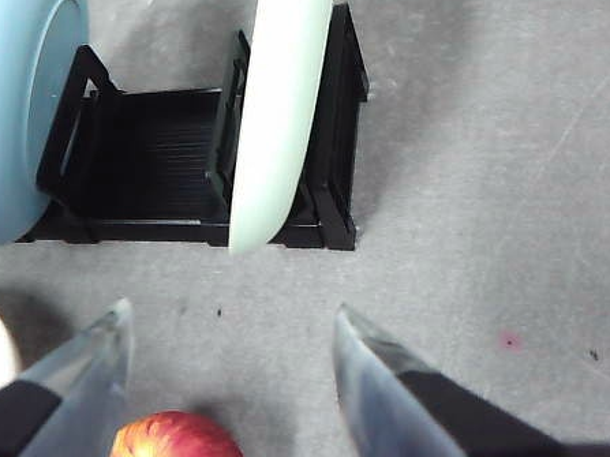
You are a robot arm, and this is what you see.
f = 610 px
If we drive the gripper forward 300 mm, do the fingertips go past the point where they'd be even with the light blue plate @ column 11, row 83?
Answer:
Yes.
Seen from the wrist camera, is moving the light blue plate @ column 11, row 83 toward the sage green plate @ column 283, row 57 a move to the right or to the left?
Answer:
Right.
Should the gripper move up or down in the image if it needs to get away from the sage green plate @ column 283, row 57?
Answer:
Down.
